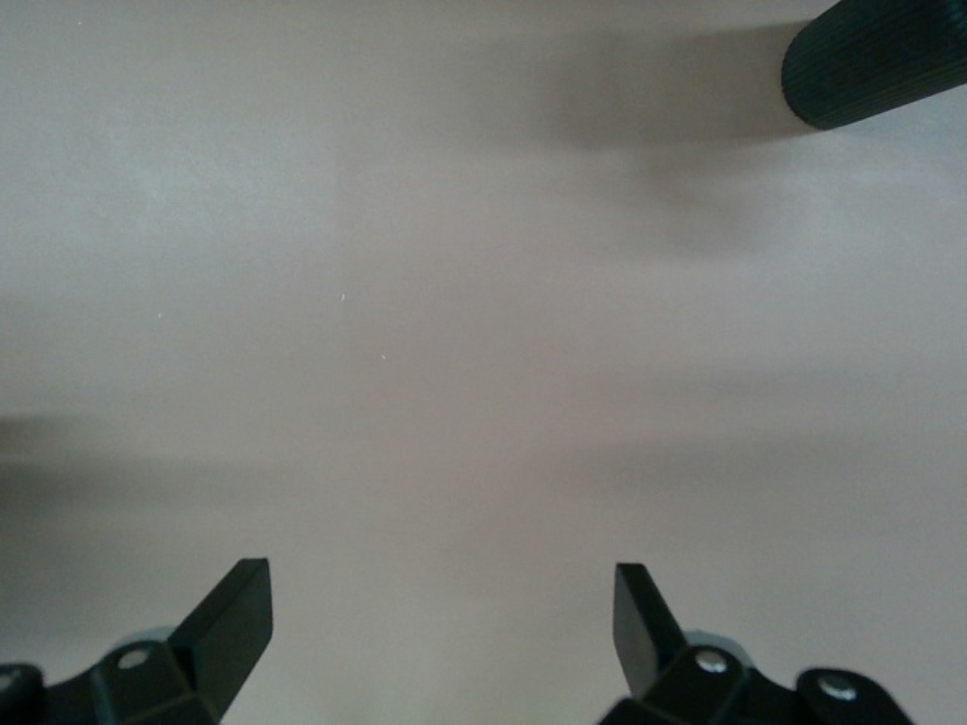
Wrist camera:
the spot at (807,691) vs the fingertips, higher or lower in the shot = Lower
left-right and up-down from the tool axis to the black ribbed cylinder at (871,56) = Right by 11 inches, up by 9 inches
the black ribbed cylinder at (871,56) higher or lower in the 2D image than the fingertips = Higher
